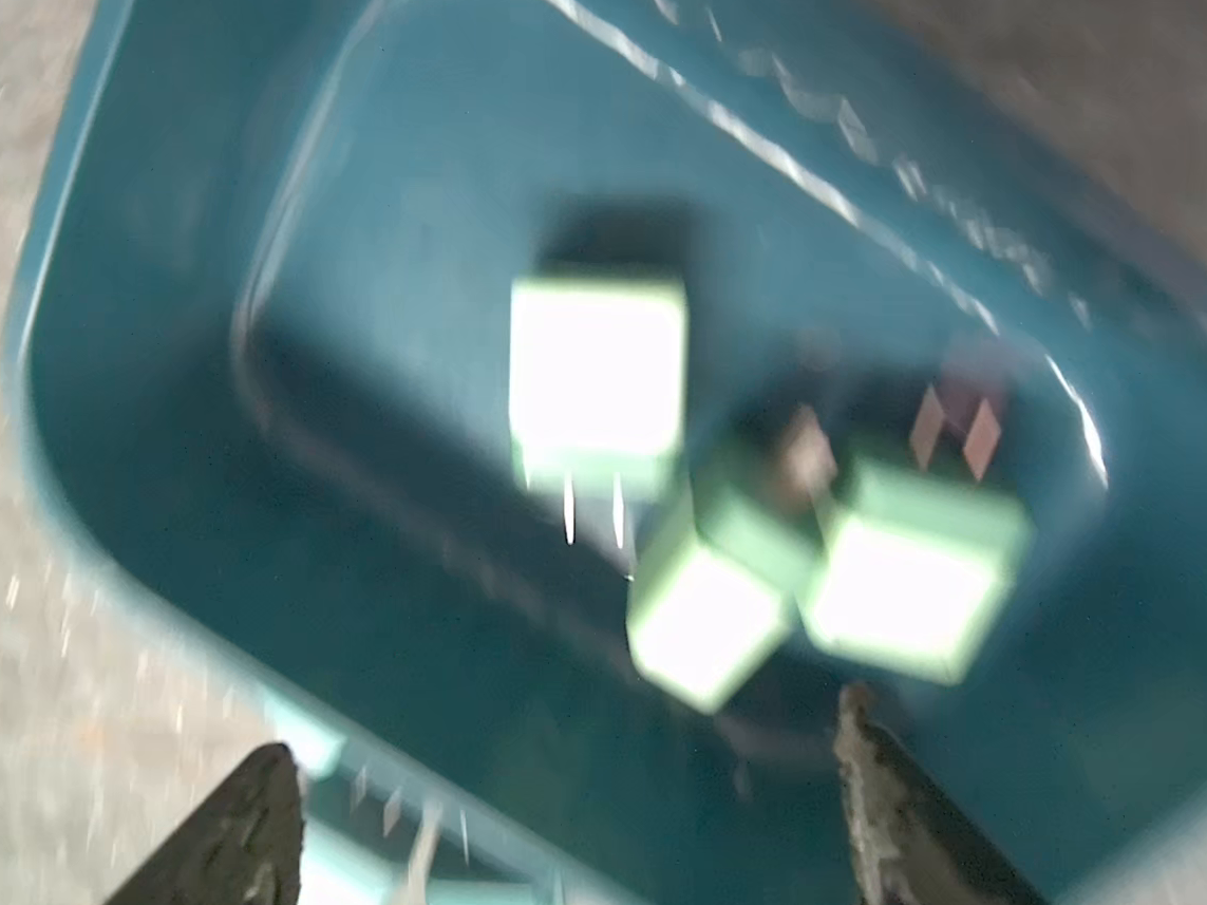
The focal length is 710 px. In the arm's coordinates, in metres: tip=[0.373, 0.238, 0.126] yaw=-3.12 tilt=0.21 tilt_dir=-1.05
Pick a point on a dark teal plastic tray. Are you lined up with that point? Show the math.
Dark teal plastic tray: at (454, 54)
Where the gripper would land: (609, 485)
Offset right in the picture ≈ -0.041 m
Offset up in the picture ≈ 0.105 m
Picture right, in the arm's axes = (cos(yaw), sin(yaw)) = (cos(-3.12), sin(-3.12)) = (-1.000, -0.022)
Picture up, in the arm's axes = (-sin(yaw), cos(yaw)) = (0.022, -1.000)
Move = offset right · picture right + offset up · picture up = -0.041 · (-1.000, -0.022) + 0.105 · (0.022, -1.000) = (0.043, -0.104) m
New position = tip + move = (0.373, 0.238) + (0.043, -0.104) = (0.416, 0.134) m
Distance to move = √(0.043² + (-0.104)²) = 0.113 m
Lined up (within 0.02 m)? 0.113 ≥ 0.02, so no
